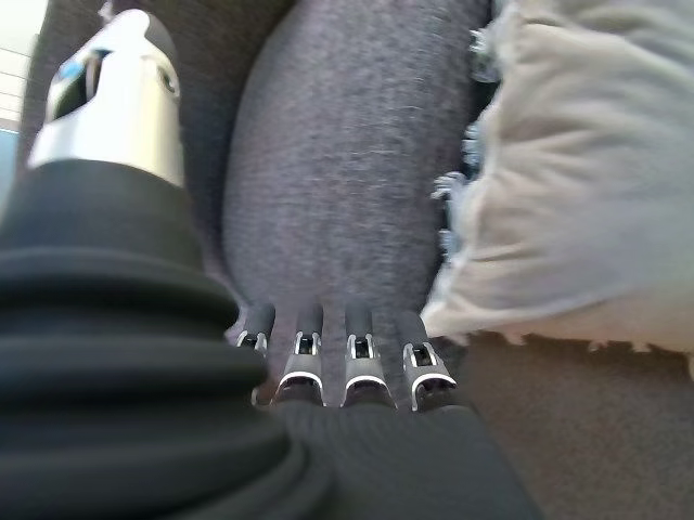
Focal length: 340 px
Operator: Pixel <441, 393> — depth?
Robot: 4.0 in.
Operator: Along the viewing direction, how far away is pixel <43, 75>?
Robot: 26.3 in.
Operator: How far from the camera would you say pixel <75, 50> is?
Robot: 25.7 in.
